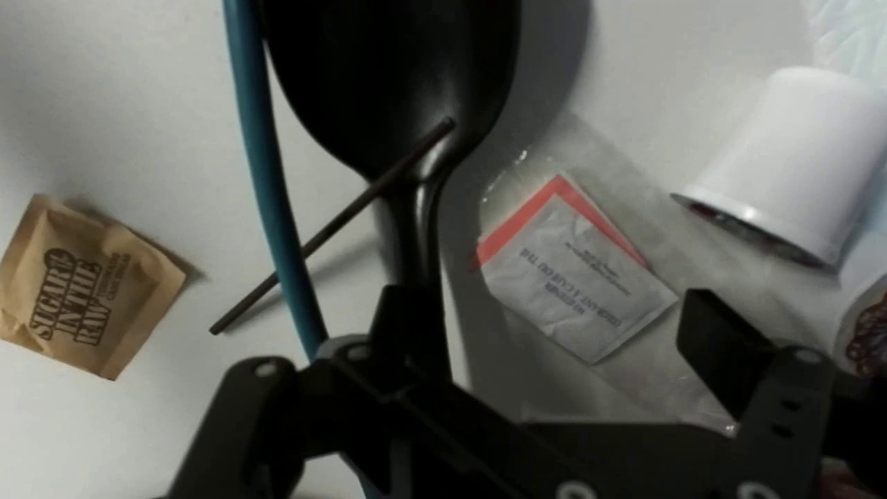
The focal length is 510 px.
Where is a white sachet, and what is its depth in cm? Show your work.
Location: (562, 276)
Endpoints: (538, 326), (613, 242)
Apparent span = √((613 − 538)² + (326 − 242)²) = 113 px
Real span ≈ 4.2 cm
Depth = focal length × real span / apparent span = 510 × 4.2 / 113 = 19.0 cm
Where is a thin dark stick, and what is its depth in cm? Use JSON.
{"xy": [429, 141], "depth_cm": 14.5}
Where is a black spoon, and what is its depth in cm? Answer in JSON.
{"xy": [389, 64], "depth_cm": 13.9}
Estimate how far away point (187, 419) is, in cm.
20.3
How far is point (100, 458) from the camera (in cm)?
20.9
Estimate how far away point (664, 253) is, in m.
0.18
